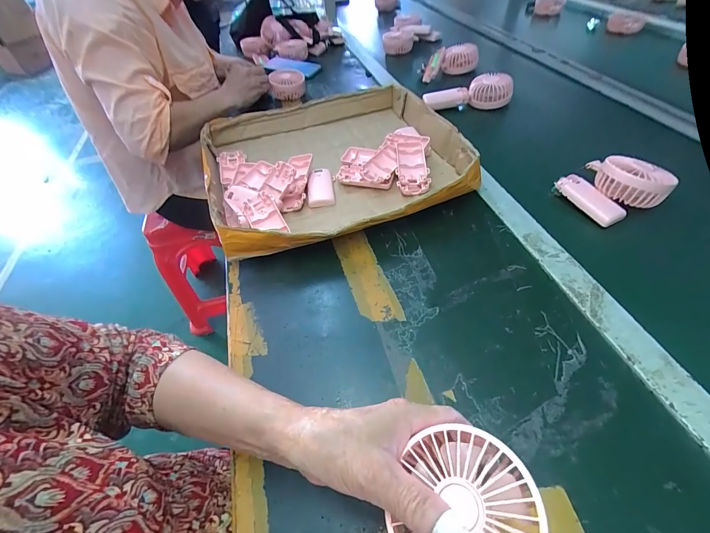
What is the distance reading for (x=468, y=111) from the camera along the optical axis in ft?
2.489

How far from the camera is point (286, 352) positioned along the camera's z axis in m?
0.378

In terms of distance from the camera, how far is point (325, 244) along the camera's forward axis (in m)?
0.491

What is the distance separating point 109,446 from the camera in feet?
0.731

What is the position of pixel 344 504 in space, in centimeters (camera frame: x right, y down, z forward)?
(-0.9, 20.4, 28.7)

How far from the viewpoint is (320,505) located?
0.288m

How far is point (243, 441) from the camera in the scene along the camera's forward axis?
24.3cm

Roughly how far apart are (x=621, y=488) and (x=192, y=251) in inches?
62.30

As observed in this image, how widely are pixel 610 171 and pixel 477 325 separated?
1.041 ft

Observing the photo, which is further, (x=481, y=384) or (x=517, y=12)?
(x=517, y=12)

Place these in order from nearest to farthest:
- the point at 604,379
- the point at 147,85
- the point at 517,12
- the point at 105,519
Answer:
1. the point at 105,519
2. the point at 604,379
3. the point at 147,85
4. the point at 517,12

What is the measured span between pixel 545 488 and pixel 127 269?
7.459ft

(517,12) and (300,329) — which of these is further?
(517,12)

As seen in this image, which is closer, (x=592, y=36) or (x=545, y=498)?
(x=545, y=498)

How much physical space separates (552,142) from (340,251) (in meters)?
0.552

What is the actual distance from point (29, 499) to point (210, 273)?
1467mm

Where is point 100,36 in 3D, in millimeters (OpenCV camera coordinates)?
(-414, -374, 547)

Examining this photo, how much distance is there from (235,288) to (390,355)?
8.93 inches

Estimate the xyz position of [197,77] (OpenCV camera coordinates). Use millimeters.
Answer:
(-354, -422, 751)

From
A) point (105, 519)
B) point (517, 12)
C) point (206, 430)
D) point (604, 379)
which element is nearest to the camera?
point (105, 519)

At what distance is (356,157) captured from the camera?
625mm

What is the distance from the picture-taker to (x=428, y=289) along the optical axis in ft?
1.386

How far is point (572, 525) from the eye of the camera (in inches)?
10.29
